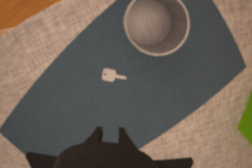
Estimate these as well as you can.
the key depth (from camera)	29 centimetres
